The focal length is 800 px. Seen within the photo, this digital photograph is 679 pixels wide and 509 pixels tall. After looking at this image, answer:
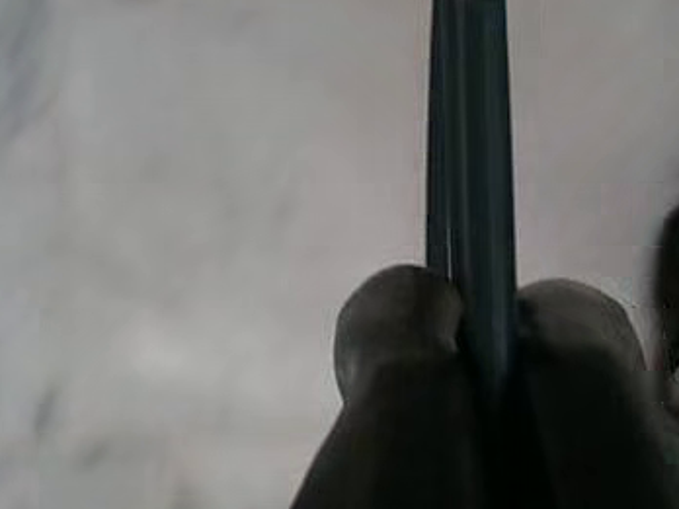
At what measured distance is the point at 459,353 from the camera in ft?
0.250

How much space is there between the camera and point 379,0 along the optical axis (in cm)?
62.9

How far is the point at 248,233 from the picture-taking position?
2.190 ft

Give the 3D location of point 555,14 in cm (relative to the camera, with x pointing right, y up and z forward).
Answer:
(16.7, 18.6, 60.1)

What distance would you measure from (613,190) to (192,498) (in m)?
0.437

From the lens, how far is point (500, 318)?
8.1 centimetres

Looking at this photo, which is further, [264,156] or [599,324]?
[264,156]

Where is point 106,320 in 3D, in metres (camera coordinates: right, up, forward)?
(-0.199, -0.058, 0.702)

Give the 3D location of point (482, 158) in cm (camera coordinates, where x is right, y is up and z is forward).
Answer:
(1.6, 1.0, 8.6)

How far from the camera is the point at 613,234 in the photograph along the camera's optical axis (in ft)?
1.968

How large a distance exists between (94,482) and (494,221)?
70.0 centimetres

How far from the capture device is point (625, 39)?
59.2 cm

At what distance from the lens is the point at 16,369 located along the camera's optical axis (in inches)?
28.78

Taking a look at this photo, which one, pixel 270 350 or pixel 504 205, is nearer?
pixel 504 205

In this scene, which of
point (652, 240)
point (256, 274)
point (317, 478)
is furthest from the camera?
point (256, 274)

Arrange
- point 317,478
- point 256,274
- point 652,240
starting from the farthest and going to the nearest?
point 256,274
point 652,240
point 317,478

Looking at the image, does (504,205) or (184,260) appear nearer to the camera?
(504,205)

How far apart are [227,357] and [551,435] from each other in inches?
24.74

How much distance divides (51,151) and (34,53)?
84 mm

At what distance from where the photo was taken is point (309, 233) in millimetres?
657

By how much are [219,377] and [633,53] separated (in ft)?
1.400

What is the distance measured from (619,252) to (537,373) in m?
0.564

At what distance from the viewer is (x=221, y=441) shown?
0.682 meters
